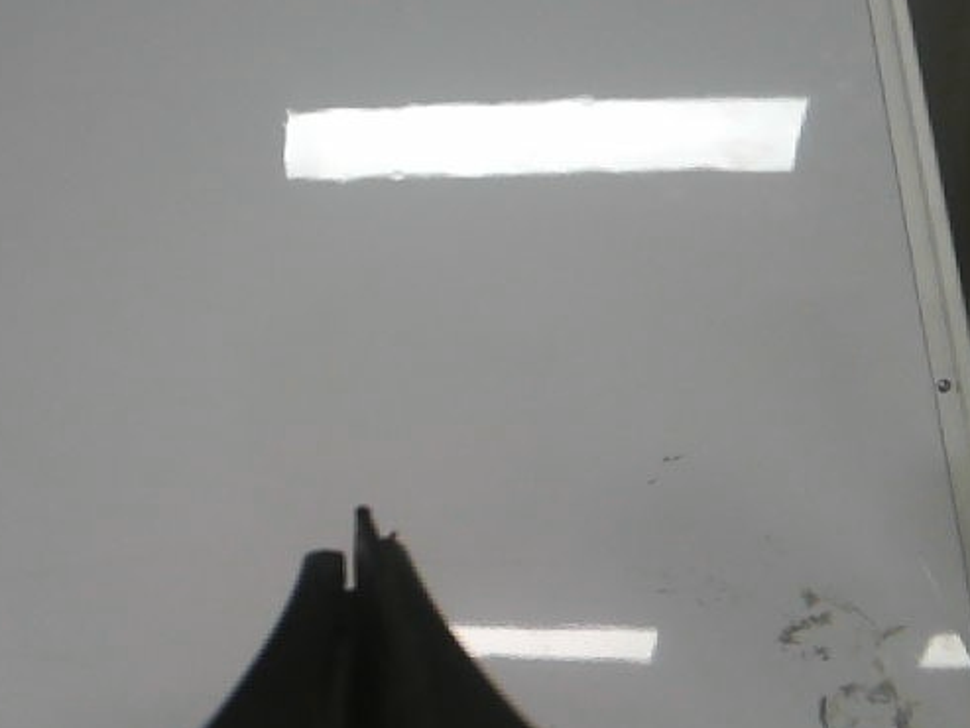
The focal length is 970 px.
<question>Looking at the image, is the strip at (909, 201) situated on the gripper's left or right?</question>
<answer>right</answer>
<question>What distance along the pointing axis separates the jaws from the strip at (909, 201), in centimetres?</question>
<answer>35.7</answer>
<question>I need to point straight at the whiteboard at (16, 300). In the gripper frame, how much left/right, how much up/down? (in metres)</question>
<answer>left 0.165, down 0.071</answer>
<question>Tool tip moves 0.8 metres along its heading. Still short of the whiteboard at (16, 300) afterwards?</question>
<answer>No</answer>
